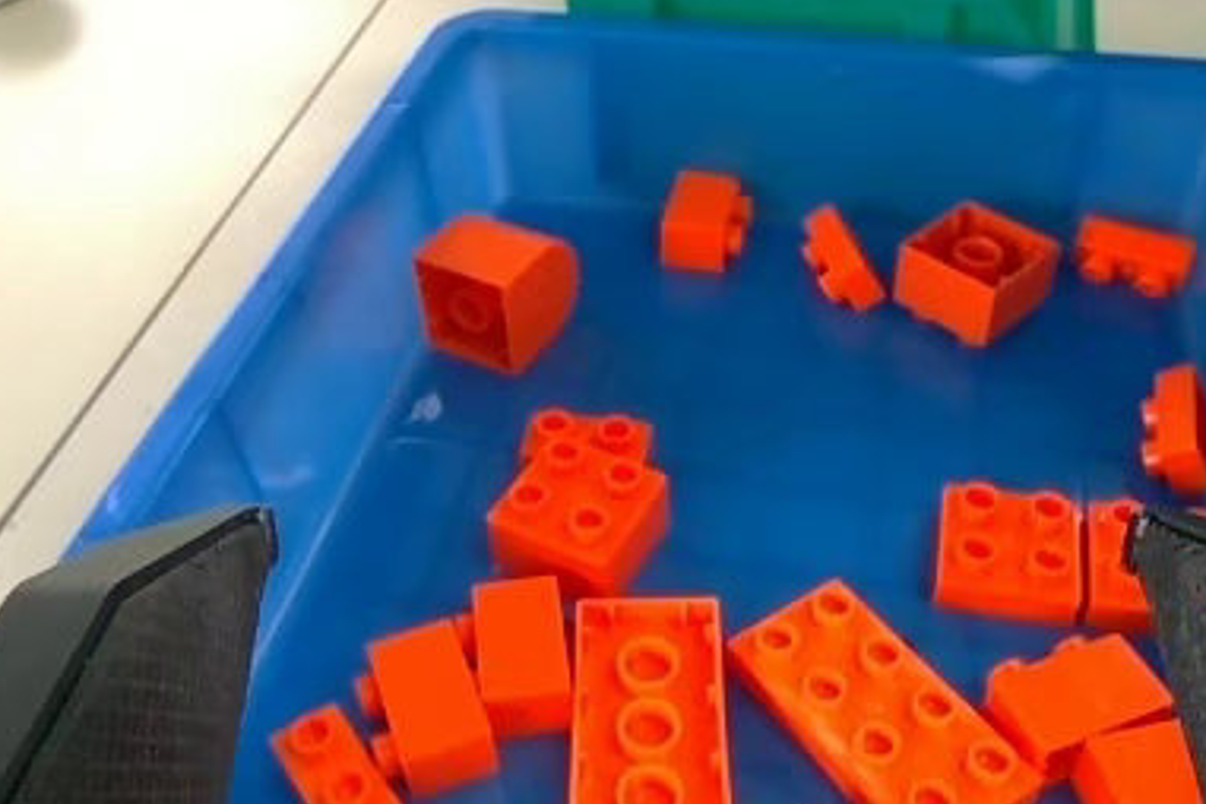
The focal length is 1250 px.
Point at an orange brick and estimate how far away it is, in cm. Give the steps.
Pixel: (647, 751)
Endpoints: (571, 740), (726, 740)
Size in pixels = 726 - 571 = 155 px
Real size ≈ 3.0 cm
Depth = focal length * real size / size in pixels = 1250 * 3.0 / 155 = 24.2 cm
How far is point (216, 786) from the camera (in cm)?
8.8
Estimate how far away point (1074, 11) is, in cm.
34.8
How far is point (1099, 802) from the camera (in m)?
0.222
